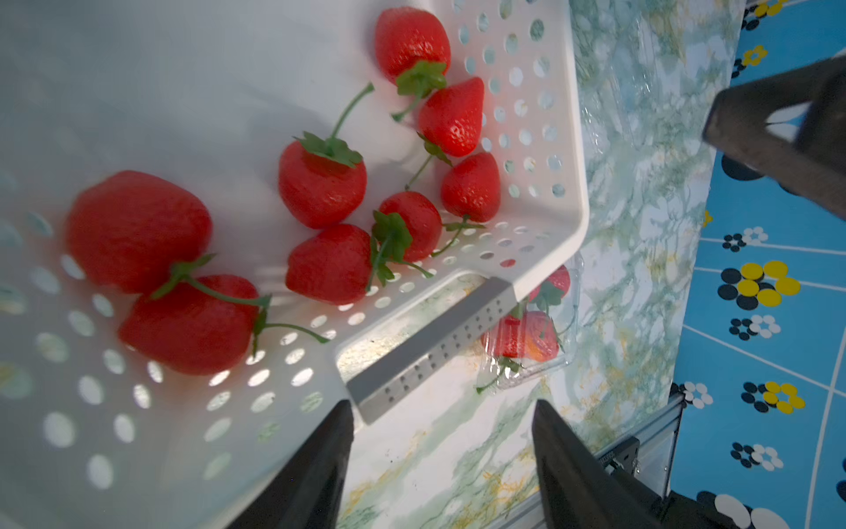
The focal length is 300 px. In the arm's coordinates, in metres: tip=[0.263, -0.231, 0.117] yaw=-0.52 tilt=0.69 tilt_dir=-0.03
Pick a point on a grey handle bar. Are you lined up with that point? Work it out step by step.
Grey handle bar: pixel (431, 339)
Spot straight below the gripper: (404, 384)
Offset right in the picture ≈ 0.015 m
Offset up in the picture ≈ 0.011 m
Picture right, in the arm's axes = (cos(yaw), sin(yaw)) = (cos(-0.52), sin(-0.52)) = (0.868, -0.497)
Picture up, in the arm's axes = (-sin(yaw), cos(yaw)) = (0.497, 0.868)
Move = offset right × picture right + offset up × picture up = 0.015 × (0.868, -0.497) + 0.011 × (0.497, 0.868) = (0.018, 0.002) m
Target = tip + move = (0.263, -0.231) + (0.018, 0.002) = (0.281, -0.229) m
Distance to move = √(0.018² + 0.002²) = 0.018 m
Lined up (within 0.02 m)? 0.018 < 0.02, so yes
